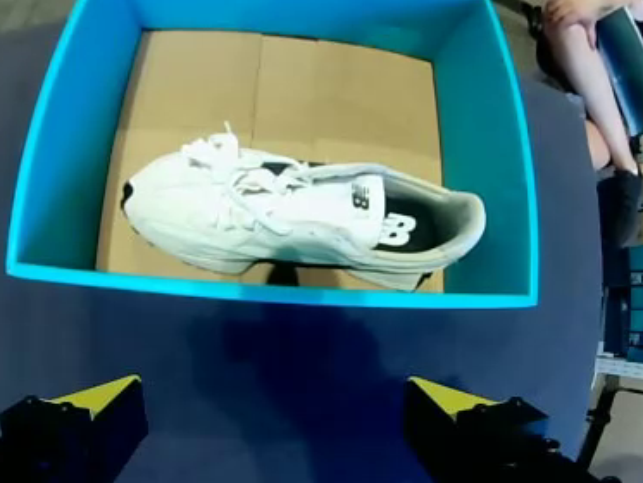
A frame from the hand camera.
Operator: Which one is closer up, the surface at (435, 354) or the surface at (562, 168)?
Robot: The surface at (435, 354)
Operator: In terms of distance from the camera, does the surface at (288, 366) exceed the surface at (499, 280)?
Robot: Yes
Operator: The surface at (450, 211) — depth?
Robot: 27.8 cm
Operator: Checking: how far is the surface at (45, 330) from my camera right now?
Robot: 28.3 cm
